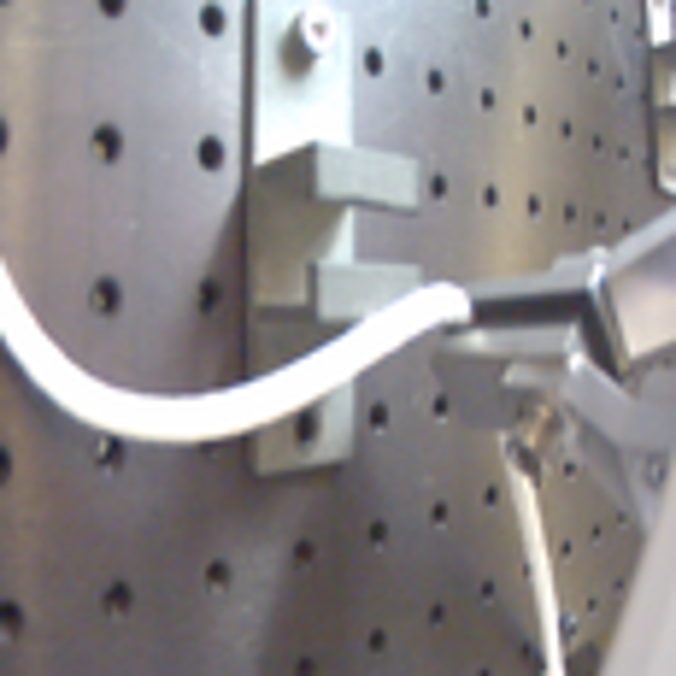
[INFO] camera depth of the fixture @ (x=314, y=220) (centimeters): 14.9
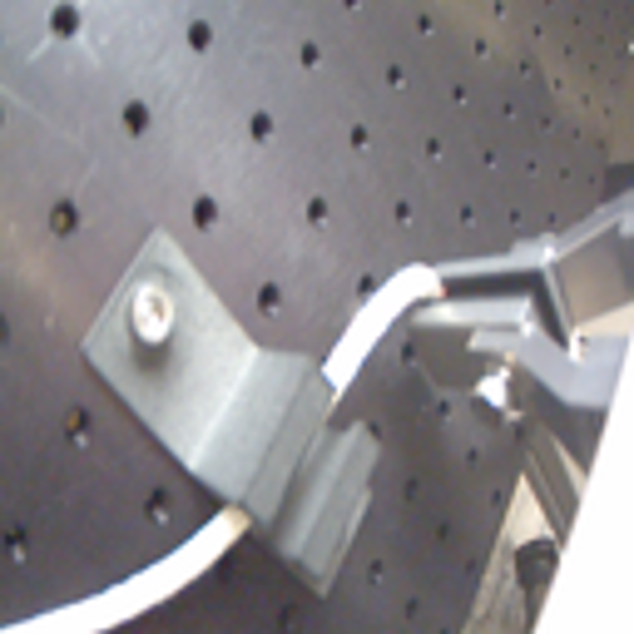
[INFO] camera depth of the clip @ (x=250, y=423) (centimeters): 11.5
